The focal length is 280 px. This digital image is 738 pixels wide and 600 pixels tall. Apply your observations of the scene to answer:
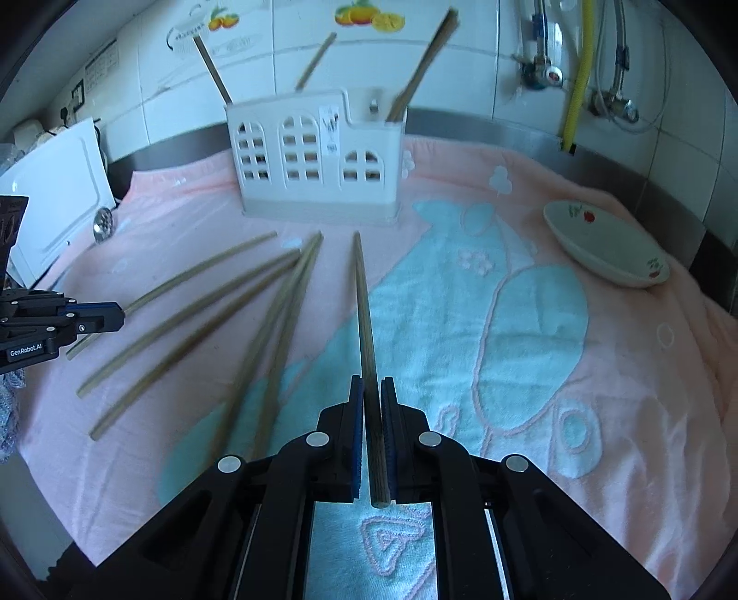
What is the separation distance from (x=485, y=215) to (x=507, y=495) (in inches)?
12.93

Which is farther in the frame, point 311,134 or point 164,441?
point 311,134

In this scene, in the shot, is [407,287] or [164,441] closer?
[164,441]

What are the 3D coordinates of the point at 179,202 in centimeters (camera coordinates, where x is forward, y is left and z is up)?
(36.7, 31.3, 18.5)

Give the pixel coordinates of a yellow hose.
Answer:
(585, 62)

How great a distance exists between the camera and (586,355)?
160mm

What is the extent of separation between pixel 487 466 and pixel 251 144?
12.99 inches

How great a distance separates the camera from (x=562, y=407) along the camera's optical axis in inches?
5.39

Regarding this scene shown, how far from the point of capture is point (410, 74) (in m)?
0.29

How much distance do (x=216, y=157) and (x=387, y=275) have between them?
0.40 m

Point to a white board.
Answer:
(60,199)

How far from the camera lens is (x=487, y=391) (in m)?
0.15

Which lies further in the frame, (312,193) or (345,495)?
(312,193)

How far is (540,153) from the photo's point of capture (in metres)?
0.31

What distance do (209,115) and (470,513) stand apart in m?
0.59

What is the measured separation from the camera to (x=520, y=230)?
293mm

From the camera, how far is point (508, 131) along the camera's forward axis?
0.987 feet

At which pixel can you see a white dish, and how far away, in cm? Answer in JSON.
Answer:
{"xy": [604, 245], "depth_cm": 26.5}

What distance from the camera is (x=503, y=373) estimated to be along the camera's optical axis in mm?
157

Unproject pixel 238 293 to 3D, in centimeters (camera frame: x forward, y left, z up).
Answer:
(21.0, 10.4, 1.7)
